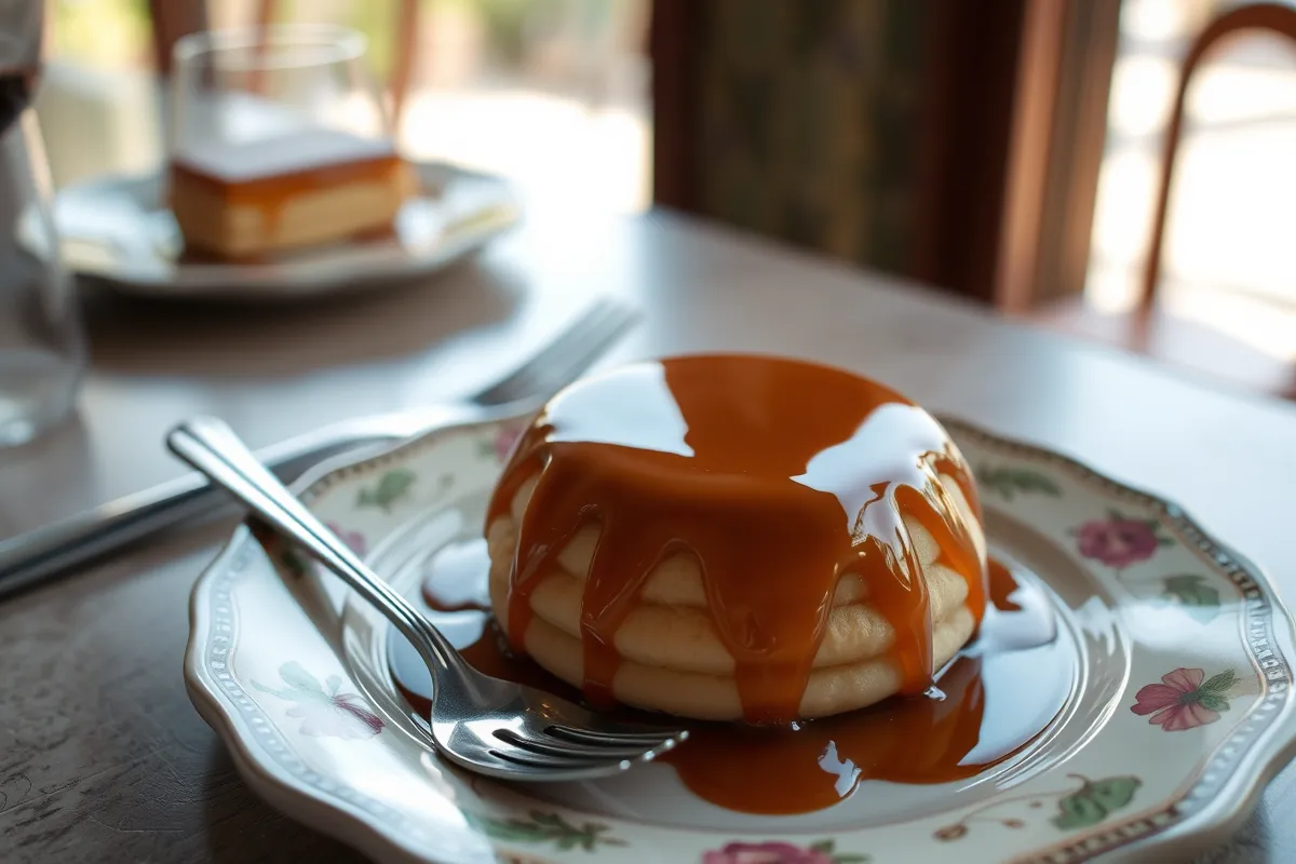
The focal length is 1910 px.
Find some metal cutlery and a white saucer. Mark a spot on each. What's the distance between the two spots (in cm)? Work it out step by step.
Metal cutlery: at (459, 690), depth: about 45.0 cm
White saucer: at (158, 265), depth: about 72.0 cm
Offset in the image plane: about 18.7 cm
Depth offset = 72.0 - 45.0 = 27.0 cm
Straight-line distance = sqrt(offset in the image plane^2 + depth offset^2) = sqrt(18.7^2 + 27.0^2) = 32.8 cm
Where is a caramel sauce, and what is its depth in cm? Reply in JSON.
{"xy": [823, 746], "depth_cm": 44.1}
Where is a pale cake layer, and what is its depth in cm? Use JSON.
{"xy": [693, 643], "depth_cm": 44.3}
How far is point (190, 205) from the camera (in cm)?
73.7
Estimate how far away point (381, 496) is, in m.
0.53
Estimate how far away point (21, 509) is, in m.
0.56
